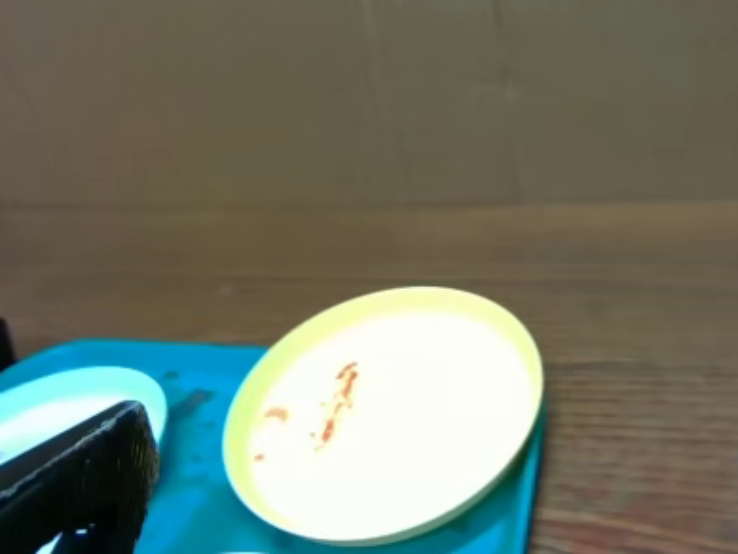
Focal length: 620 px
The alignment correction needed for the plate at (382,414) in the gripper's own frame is 4.0cm left and 19.3cm down.
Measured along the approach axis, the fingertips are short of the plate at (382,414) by 21.2cm.
